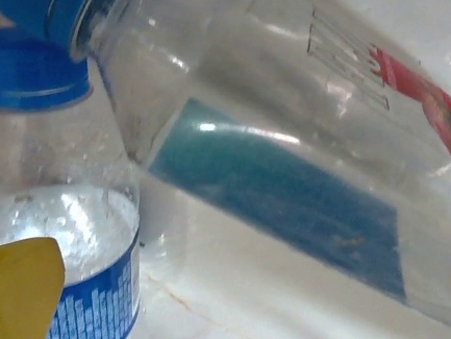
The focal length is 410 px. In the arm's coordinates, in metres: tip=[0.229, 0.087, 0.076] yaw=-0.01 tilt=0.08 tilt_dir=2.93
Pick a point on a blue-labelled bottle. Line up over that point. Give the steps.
Blue-labelled bottle: pixel (44, 170)
Where the gripper would land: (272, 131)
Gap right in the image ≈ -0.066 m
Gap up in the image ≈ 0.003 m
Image right, in the arm's axes = (cos(yaw), sin(yaw)) = (cos(-0.01), sin(-0.01)) = (1.000, -0.010)
Image up, in the arm's axes = (-sin(yaw), cos(yaw)) = (0.010, 1.000)
Move = gap right × image right + gap up × image up = -0.066 × (1.000, -0.010) + 0.003 × (0.010, 1.000) = (-0.066, 0.004) m
New position = tip + move = (0.229, 0.087) + (-0.066, 0.004) = (0.163, 0.091) m
Length of the move = √((-0.066)² + 0.004²) = 0.066 m
Lined up to begin with (within 0.02 m)? 0.066 ≥ 0.02, so no
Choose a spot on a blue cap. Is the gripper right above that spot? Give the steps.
Blue cap: pixel (23, 74)
Where the gripper would land: (272, 131)
Gap right in the image ≈ -0.064 m
Gap up in the image ≈ 0.033 m
Image right, in the arm's axes = (cos(yaw), sin(yaw)) = (cos(-0.01), sin(-0.01)) = (1.000, -0.010)
Image up, in the arm's axes = (-sin(yaw), cos(yaw)) = (0.010, 1.000)
Move = gap right × image right + gap up × image up = -0.064 × (1.000, -0.010) + 0.033 × (0.010, 1.000) = (-0.064, 0.034) m
New position = tip + move = (0.229, 0.087) + (-0.064, 0.034) = (0.165, 0.121) m
Length of the move = √((-0.064)² + 0.034²) = 0.072 m
Lined up (within 0.02 m)? 0.072 ≥ 0.02, so no
